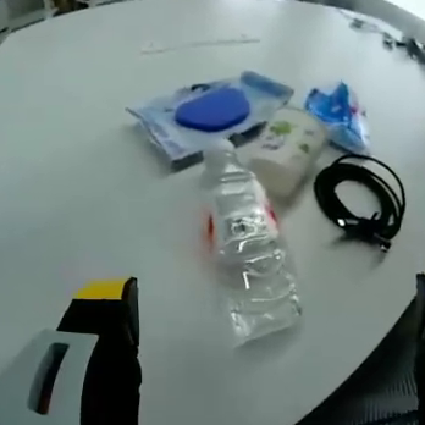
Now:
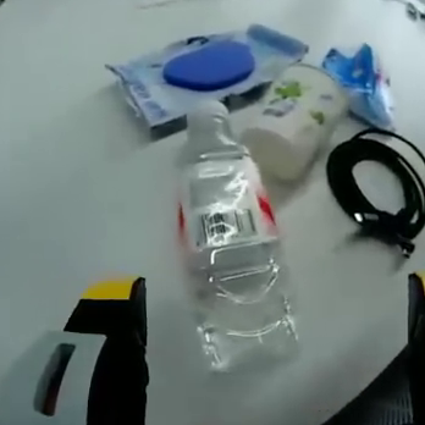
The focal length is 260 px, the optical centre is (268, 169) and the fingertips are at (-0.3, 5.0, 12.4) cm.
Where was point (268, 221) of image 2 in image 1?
[274, 223]
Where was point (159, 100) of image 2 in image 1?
[176, 139]
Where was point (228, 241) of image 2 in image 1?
[248, 235]
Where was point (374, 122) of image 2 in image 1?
[351, 149]
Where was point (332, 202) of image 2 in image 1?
[320, 212]
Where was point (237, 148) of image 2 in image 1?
[246, 173]
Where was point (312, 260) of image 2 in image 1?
[307, 258]
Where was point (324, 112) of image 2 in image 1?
[308, 144]
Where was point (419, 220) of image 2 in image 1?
[395, 223]
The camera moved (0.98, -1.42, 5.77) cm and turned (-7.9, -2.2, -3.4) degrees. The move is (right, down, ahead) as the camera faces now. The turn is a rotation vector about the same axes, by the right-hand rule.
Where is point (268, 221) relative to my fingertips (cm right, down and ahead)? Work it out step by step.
In image 1: (274, 223)
Lens distortion: small
With the camera's turn undone = (274, 223) rotated by (7.9, 2.2, 3.4) degrees = (282, 187)
Parallax in y = 187 - 221 = -34 px
Pixels from centre = 187 - 169 = 18 px
Depth = (focal length * move down - pixels from centre * move ahead) / parallax = (260 * (-1.42) - 18 * 5.77) / (-34) = (-369.2 - 103.86) / (-34) = -473.06 / (-34) = 13.9 cm
Right of the camera = (x - centre x) * depth / focal length = (268 - 268) * 13.9 / 260 = 0.0 cm
Down from the camera = (y - centre y) * depth / focal length = (221 - 169) * 13.9 / 260 = 2.8 cm
Offset = (right, down, depth) - fingertips = (0.0, 2.8, 13.9) - (-0.3, 5.0, 12.4) = (0.3, -2.2, 1.5) cm
Would the fingertips close on that exact spot? no
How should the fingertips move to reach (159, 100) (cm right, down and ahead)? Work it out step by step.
In image 1: (176, 139)
Lens distortion: too large to triangulate
Estimated depth ≈ 21.7 cm
Right of the camera ≈ -10.1 cm
Down from the camera ≈ -6.3 cm
Offset = (right, down, depth) - fingertips = (-10.1, -6.3, 21.7) - (-0.3, 5.0, 12.4) = (-9.8, -11.3, 9.3) cm
Would the fingertips close on that exact spot? no
